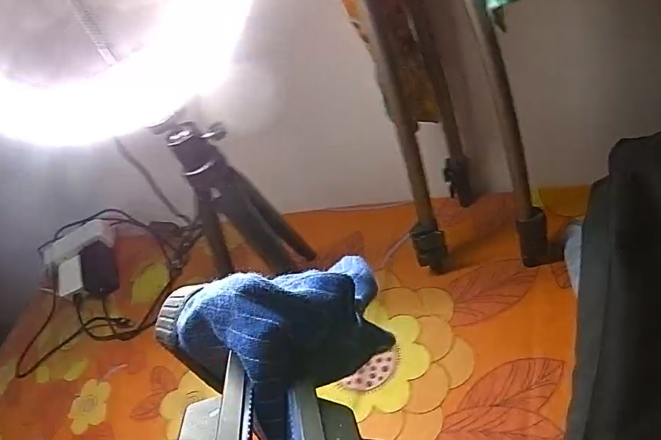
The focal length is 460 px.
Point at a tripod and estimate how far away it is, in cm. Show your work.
Location: (222, 189)
Opposite edges: (191, 121), (267, 266)
Span in the image = √((267 − 191)² + (266 − 121)²) = 164 px
Physical span ≈ 11.8 cm
Distance = focal length × physical span ÷ span in the image = 460 × 11.8 ÷ 164 = 33.1 cm
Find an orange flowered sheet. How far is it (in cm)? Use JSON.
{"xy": [471, 391], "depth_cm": 28.6}
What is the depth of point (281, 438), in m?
0.10
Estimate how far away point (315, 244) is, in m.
0.47
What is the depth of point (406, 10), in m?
0.27
